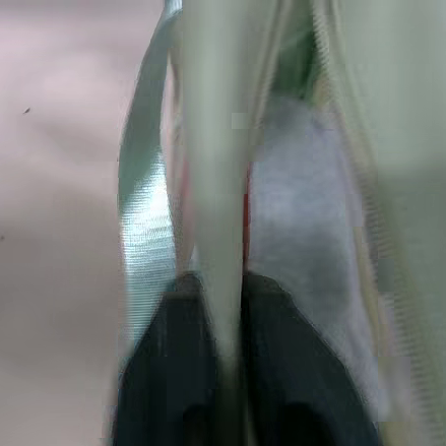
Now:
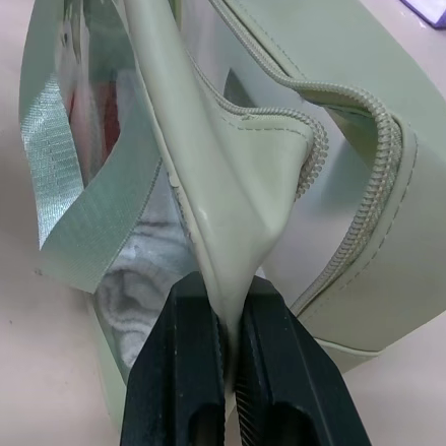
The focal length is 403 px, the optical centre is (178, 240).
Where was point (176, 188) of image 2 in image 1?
moved
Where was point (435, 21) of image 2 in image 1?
out of view
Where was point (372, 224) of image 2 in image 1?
moved
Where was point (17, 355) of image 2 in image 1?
out of view
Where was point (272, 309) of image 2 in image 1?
on the gripper
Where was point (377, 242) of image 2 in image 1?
moved
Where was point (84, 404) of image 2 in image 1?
out of view
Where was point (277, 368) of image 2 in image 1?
on the gripper
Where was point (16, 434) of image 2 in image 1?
out of view
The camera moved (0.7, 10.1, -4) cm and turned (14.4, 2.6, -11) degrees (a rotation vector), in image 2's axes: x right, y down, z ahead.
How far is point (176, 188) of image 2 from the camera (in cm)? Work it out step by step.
In image 1: it moved, so can't triangulate
Depth by eye: about 7.7 cm
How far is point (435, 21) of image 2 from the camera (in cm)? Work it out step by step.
In image 1: out of view, so can't triangulate
Depth by eye: about 51.9 cm
